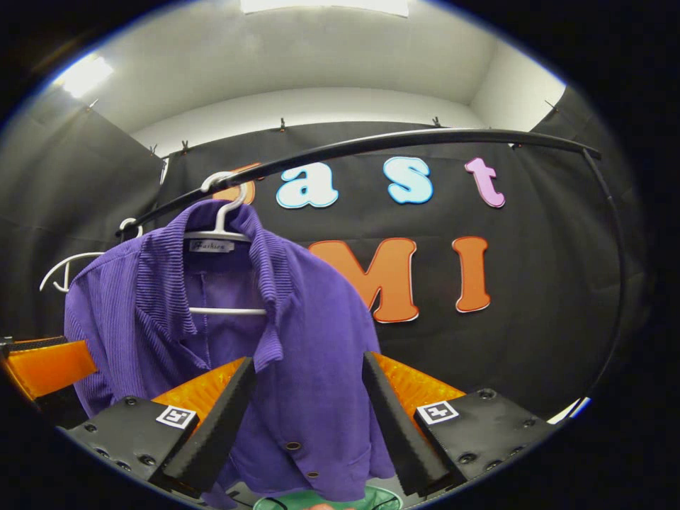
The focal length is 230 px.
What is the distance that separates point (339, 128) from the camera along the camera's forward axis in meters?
0.950

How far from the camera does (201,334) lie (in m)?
0.224

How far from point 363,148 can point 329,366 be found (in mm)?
293

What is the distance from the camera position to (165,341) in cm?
18.2

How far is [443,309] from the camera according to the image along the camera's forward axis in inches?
28.68

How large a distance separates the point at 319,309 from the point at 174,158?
135.4cm

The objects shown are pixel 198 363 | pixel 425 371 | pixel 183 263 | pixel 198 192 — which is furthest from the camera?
pixel 425 371

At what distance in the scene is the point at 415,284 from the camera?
29.60 inches

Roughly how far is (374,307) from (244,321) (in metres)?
0.543

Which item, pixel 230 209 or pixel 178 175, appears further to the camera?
pixel 178 175

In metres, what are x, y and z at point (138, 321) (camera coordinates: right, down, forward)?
(-0.212, 0.082, 0.162)

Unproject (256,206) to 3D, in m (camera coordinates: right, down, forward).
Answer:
(-0.328, -0.222, 0.841)

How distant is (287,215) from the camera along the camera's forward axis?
2.717 ft

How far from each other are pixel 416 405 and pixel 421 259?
2.438ft

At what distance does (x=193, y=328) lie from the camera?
18.1 centimetres

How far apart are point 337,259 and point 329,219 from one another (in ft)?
0.575

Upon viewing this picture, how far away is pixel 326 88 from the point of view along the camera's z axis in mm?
1514

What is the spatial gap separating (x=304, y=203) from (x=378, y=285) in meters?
0.437

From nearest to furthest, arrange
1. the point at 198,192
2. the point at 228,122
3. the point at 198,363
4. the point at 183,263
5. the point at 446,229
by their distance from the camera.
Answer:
the point at 198,363 → the point at 183,263 → the point at 198,192 → the point at 446,229 → the point at 228,122

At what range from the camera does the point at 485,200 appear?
833 millimetres

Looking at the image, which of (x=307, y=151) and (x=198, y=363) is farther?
(x=307, y=151)

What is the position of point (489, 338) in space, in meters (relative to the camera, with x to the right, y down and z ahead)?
(0.601, 0.356, 0.693)
